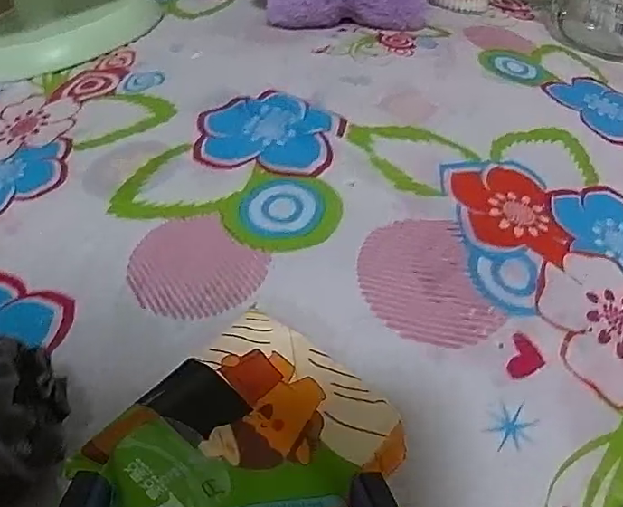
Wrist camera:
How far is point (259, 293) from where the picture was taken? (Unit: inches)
7.8 inches
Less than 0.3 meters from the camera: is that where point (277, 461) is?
yes
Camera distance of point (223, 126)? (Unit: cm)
28.3 centimeters
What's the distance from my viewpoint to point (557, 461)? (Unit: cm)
15.0 centimeters
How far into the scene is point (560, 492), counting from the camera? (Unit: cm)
14.3 centimeters
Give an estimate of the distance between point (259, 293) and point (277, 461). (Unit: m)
0.084 meters
